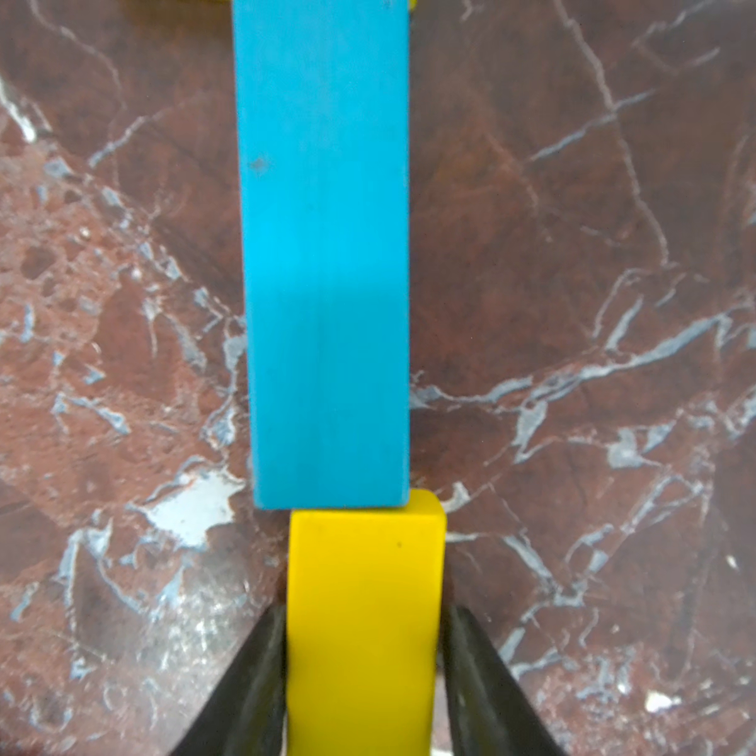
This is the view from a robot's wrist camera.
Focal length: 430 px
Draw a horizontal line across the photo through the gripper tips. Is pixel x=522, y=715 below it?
Yes.
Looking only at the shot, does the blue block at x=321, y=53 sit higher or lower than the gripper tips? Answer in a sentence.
The blue block at x=321, y=53 is higher in the shot.
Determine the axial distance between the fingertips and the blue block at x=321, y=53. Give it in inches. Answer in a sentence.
To be level with the blue block at x=321, y=53, the gripper must still advance 1 in.
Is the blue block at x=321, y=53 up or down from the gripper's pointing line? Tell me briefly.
Move the gripper up.
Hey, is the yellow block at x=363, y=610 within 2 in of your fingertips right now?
yes
